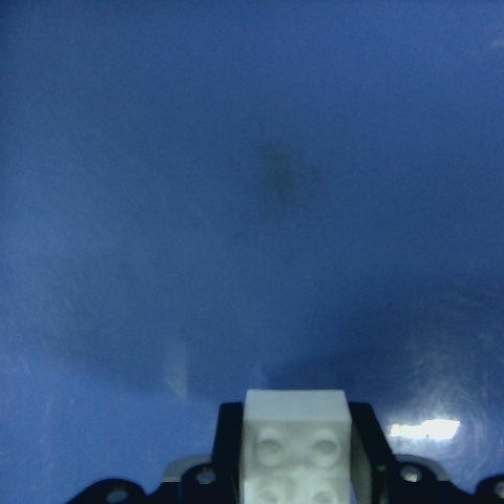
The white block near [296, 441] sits 15 centimeters from the camera.
